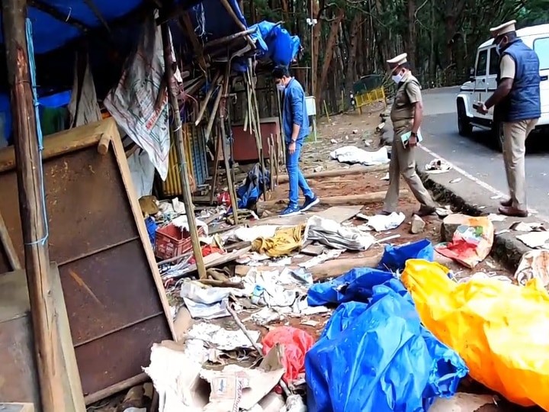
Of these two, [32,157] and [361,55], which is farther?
[361,55]

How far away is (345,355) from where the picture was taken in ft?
8.76

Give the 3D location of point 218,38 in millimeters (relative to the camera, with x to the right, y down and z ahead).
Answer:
(-725, -2165, 6441)

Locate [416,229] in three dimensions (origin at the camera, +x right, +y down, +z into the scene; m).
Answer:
(1.72, 0.28, 6.03)

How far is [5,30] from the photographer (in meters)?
2.15

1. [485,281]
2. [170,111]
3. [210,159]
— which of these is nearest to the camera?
[485,281]

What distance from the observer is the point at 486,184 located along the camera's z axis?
24.1ft

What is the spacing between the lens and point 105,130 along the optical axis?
10.7 feet

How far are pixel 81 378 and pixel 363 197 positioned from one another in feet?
17.3

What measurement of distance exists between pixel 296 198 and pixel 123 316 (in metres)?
4.51

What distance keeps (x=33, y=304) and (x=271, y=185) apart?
7.15 m

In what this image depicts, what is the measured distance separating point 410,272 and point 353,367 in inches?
53.2

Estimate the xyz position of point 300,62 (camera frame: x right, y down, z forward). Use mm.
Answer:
(954, -5367, 18594)

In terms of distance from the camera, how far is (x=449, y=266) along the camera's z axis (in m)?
4.88

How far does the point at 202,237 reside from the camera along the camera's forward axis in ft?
20.6

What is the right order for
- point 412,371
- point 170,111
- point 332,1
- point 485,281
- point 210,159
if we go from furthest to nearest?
point 332,1
point 210,159
point 170,111
point 485,281
point 412,371

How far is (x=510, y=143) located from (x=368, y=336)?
362 centimetres

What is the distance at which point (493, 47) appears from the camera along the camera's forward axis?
32.8 ft

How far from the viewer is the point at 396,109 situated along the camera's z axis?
6.36m

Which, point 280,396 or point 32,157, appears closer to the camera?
point 32,157

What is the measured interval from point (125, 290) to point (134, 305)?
14 cm

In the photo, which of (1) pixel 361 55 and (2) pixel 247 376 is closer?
(2) pixel 247 376

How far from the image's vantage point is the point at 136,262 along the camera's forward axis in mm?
3469
